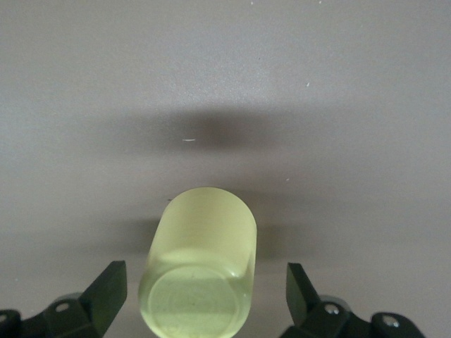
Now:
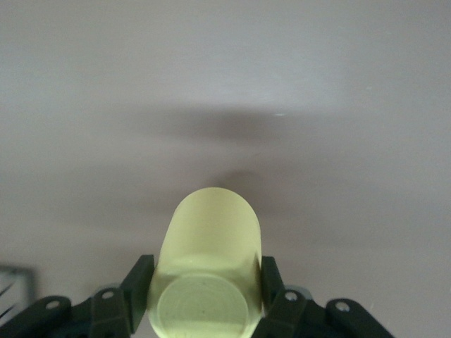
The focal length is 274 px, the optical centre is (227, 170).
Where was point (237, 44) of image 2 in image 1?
[108, 52]
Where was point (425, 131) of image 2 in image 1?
[397, 136]
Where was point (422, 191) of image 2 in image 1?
[407, 218]
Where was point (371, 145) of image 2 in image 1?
[326, 166]
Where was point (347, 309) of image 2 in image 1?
on the gripper
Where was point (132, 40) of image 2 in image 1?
out of view
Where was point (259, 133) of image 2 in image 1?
[165, 172]
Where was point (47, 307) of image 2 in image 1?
on the gripper
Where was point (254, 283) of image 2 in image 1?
moved
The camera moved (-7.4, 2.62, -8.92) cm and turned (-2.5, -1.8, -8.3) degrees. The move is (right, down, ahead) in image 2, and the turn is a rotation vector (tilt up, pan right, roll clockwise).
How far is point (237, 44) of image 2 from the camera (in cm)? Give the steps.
Same point in image 1: (108, 52)
Lens distortion: small
Corrected for the turn = (108, 52) rotated by (2.5, 1.8, 8.3) degrees = (135, 24)
Parallax in x = 135 - 237 = -102 px
Pixels from centre = 135 - 227 = -92 px
Depth = (focal length × move right - pixels from centre × move ahead) / parallax = (274 × (-7.4) - (-92) × (-8.92)) / (-102) = (-2027.6 - 820.64) / (-102) = -2848.24 / (-102) = 27.9 cm
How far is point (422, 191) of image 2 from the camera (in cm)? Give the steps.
Same point in image 1: (407, 218)
Lens distortion: small
Corrected for the turn = (407, 218) rotated by (2.5, 1.8, 8.3) degrees = (410, 233)
Parallax in y = 233 - 191 = 42 px
Pixels from centre = 233 - 170 = 63 px
Depth = (focal length × move down - pixels from centre × move ahead) / parallax = (274 × 2.62 - 63 × (-8.92)) / 42 = (717.88 - (-561.96)) / 42 = 1279.84 / 42 = 30.5 cm
